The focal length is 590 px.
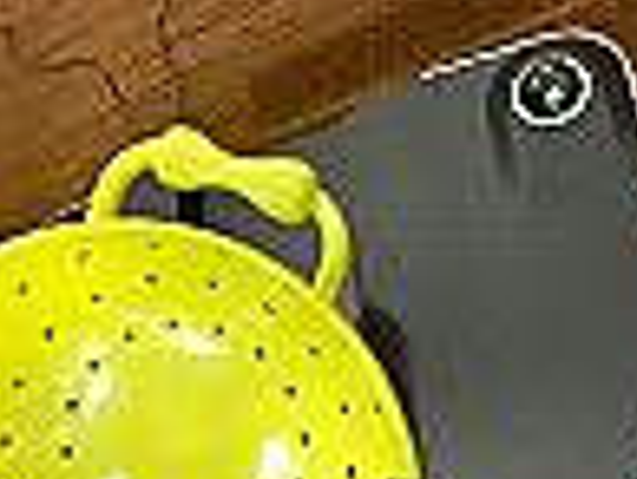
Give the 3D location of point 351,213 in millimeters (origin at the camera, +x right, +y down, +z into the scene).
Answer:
(28, -22, 497)

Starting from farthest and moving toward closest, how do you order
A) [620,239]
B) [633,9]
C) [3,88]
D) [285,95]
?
[3,88] → [285,95] → [633,9] → [620,239]

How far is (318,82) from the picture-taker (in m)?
0.85

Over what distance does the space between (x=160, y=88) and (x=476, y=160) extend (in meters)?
0.69

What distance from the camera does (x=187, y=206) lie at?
62.2cm

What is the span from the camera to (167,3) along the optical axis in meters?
1.01

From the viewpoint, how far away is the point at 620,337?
37.5 centimetres

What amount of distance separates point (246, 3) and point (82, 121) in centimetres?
37.5

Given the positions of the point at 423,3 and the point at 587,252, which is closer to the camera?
the point at 587,252

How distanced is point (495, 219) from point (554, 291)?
67 millimetres

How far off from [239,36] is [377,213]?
1.834 feet

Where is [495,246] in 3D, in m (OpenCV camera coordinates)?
(0.129, 0.005, 0.429)

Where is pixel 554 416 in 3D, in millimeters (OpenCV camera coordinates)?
(154, 116, 382)

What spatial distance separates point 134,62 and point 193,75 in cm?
13.9

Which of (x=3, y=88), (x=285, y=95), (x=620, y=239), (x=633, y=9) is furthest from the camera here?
(x=3, y=88)

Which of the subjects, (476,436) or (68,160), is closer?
(476,436)

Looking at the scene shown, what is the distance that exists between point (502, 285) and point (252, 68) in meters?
0.61

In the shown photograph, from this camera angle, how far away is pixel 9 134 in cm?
116.1

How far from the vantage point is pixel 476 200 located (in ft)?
1.46

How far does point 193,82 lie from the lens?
95.8cm

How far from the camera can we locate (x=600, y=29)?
67.7cm

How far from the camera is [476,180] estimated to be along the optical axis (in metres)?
0.45

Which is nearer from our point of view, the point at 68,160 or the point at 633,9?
the point at 633,9
